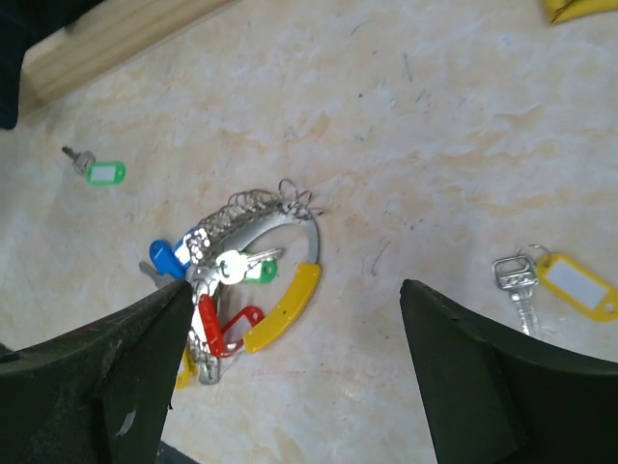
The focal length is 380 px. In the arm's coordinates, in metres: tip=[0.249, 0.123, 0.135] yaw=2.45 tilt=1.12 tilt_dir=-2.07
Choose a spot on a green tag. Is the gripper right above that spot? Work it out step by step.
Green tag: at (101, 173)
Going straight down, the gripper lands at: (365, 299)
Gap right in the image ≈ -0.257 m
Gap up in the image ≈ 0.124 m
Image right, in the arm's axes = (cos(yaw), sin(yaw)) = (cos(2.45), sin(2.45)) = (-0.770, 0.638)
Image up, in the arm's axes = (-sin(yaw), cos(yaw)) = (-0.638, -0.770)
Move = gap right · image right + gap up · image up = -0.257 · (-0.770, 0.638) + 0.124 · (-0.638, -0.770) = (0.119, -0.259) m
New position = tip + move = (0.249, 0.123) + (0.119, -0.259) = (0.368, -0.136) m
Distance to move = √(0.119² + (-0.259)²) = 0.285 m
Lined up (within 0.02 m)? 0.285 ≥ 0.02, so no
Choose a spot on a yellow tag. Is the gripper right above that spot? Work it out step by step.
Yellow tag: at (561, 275)
Going straight down, the gripper lands at: (365, 299)
Gap right in the image ≈ 0.118 m
Gap up in the image ≈ 0.012 m
Image right, in the arm's axes = (cos(yaw), sin(yaw)) = (cos(2.45), sin(2.45)) = (-0.770, 0.638)
Image up, in the arm's axes = (-sin(yaw), cos(yaw)) = (-0.638, -0.770)
Move = gap right · image right + gap up · image up = 0.118 · (-0.770, 0.638) + 0.012 · (-0.638, -0.770) = (-0.099, 0.066) m
New position = tip + move = (0.249, 0.123) + (-0.099, 0.066) = (0.150, 0.189) m
Distance to move = √((-0.099)² + 0.066²) = 0.119 m
Lined up (within 0.02 m)? 0.119 ≥ 0.02, so no
